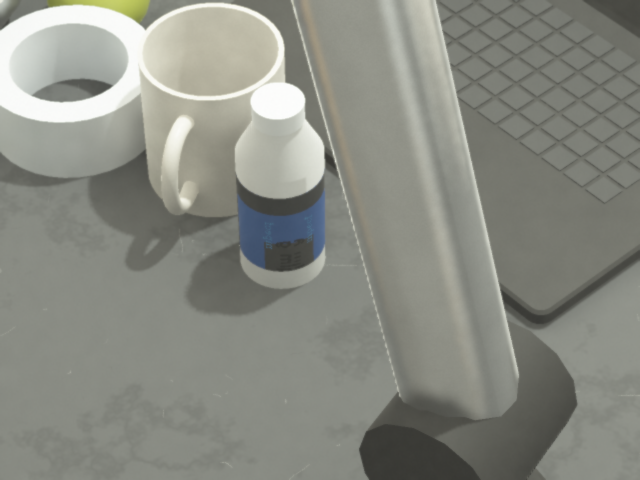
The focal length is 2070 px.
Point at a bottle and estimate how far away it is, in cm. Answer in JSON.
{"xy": [280, 191], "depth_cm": 117.3}
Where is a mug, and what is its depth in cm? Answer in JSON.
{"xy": [199, 124], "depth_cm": 121.8}
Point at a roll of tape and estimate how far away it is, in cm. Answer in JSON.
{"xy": [72, 126], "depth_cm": 126.8}
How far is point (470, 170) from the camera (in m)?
0.92
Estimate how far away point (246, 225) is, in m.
1.21
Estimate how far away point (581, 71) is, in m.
1.35
